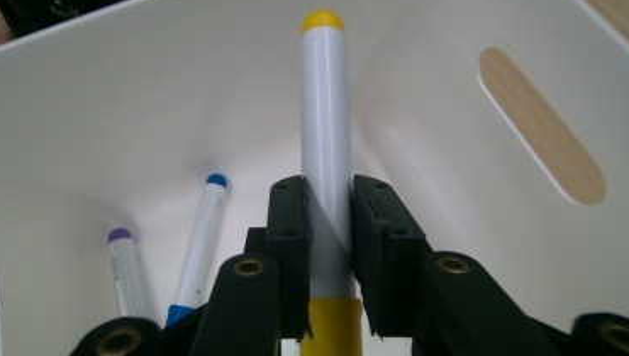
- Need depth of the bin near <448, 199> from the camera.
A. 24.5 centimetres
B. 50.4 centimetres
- A
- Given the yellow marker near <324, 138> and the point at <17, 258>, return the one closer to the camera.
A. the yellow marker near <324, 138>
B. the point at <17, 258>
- A
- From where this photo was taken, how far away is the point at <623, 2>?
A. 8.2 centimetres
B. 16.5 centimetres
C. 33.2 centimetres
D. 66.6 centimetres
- C
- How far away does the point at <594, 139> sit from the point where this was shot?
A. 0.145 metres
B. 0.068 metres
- A
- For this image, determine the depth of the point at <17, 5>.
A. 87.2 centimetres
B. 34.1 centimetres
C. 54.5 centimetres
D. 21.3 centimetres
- D
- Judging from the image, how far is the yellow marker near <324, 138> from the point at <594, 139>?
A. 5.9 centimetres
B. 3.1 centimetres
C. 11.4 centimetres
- C
